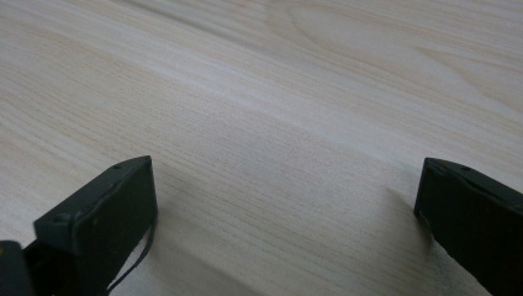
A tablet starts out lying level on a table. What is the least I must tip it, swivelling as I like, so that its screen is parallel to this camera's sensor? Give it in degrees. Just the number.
27
